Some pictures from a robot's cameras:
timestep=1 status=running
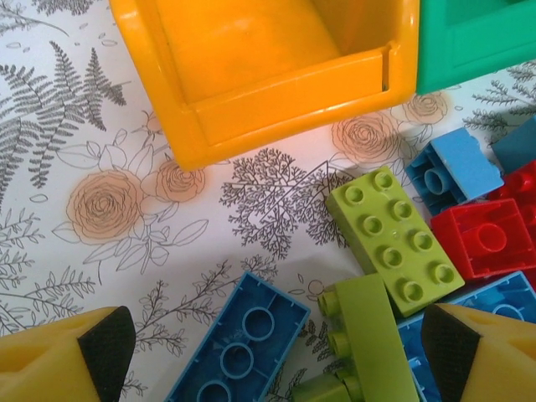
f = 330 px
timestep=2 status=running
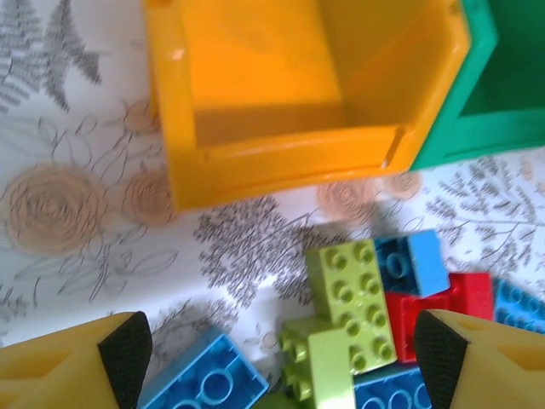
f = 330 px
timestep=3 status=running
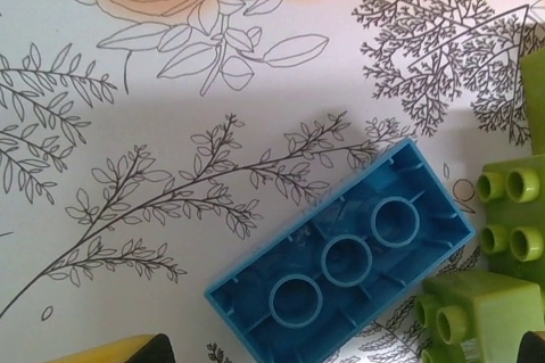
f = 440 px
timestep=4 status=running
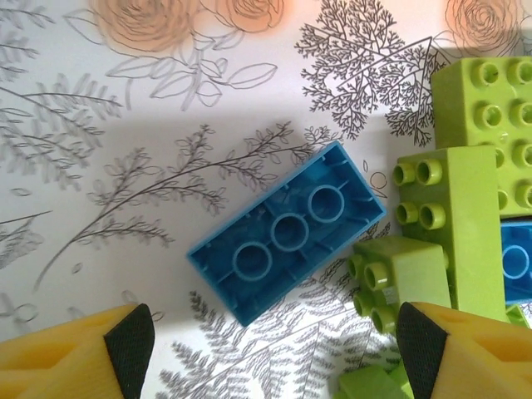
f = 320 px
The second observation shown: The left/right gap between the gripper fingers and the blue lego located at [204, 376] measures 3 centimeters left.
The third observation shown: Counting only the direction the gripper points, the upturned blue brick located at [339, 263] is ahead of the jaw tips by 3 centimeters.
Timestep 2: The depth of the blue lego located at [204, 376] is 13 centimeters.
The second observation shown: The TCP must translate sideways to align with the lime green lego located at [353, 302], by 4 centimeters right.
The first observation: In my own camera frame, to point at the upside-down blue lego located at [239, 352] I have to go down.
